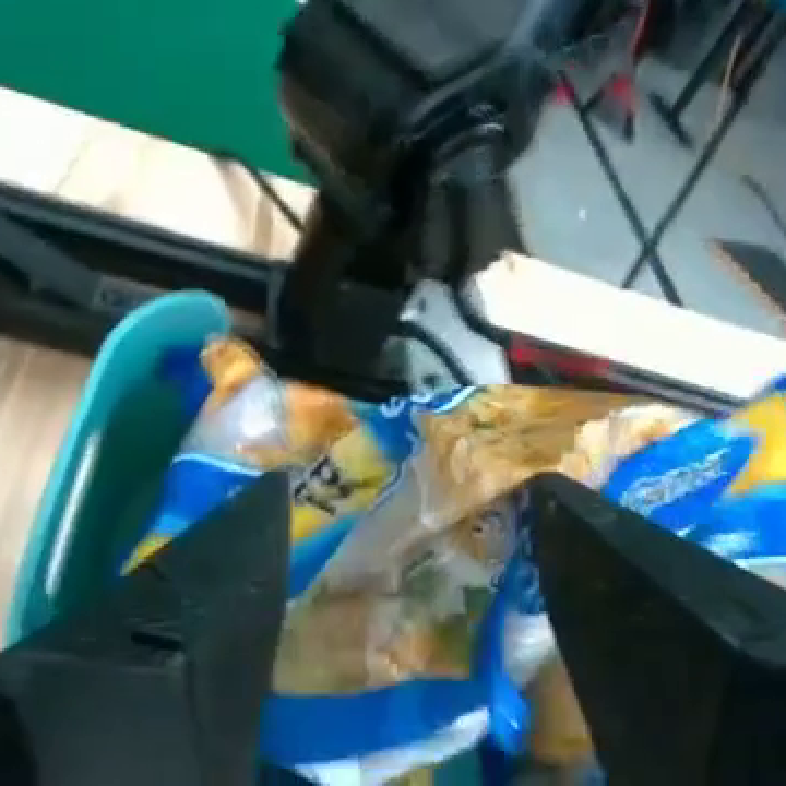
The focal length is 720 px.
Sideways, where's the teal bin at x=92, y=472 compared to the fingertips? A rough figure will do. 7 cm left
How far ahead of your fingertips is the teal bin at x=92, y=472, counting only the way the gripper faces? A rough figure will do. 4 cm
